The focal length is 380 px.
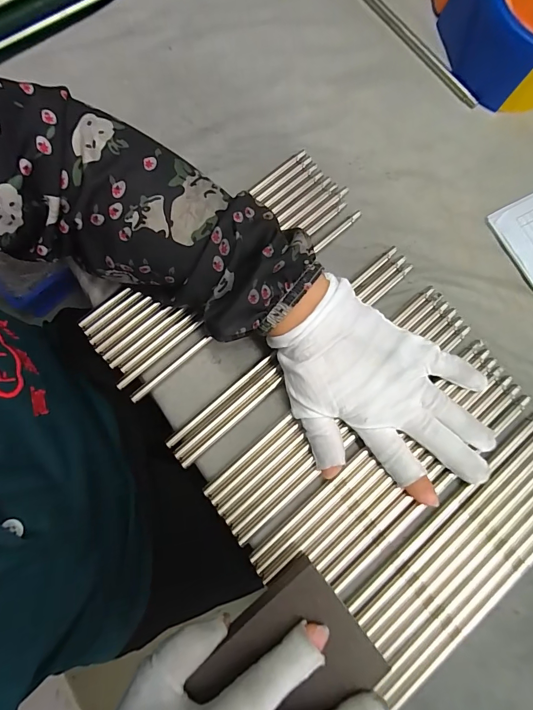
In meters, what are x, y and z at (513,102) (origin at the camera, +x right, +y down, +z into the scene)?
(0.213, -0.219, 0.326)

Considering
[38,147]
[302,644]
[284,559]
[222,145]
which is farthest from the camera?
[222,145]

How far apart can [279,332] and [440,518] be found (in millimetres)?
170

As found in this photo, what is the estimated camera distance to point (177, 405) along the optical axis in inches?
10.83

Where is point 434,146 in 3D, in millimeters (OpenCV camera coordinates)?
(144, -180, 324)

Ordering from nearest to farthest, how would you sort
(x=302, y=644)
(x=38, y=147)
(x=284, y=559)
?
(x=38, y=147)
(x=302, y=644)
(x=284, y=559)

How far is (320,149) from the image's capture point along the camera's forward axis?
321 millimetres

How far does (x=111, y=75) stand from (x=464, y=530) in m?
0.468

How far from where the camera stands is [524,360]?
29.3 cm

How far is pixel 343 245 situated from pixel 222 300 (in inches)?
5.30

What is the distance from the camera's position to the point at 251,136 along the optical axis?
0.318m

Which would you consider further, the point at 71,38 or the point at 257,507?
the point at 71,38

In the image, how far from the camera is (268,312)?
0.746 ft

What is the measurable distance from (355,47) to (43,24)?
285 millimetres

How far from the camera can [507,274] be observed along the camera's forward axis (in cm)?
30.3

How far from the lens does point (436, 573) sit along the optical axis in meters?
0.259

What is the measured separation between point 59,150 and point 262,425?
20.5 centimetres

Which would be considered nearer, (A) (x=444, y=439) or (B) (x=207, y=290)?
(B) (x=207, y=290)

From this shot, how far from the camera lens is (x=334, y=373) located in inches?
9.50

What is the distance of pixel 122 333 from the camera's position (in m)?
0.278

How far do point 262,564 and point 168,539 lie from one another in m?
0.289

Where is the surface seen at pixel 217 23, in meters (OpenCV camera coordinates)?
(-0.046, -0.310, 0.342)

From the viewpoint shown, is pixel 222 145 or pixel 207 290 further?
pixel 222 145
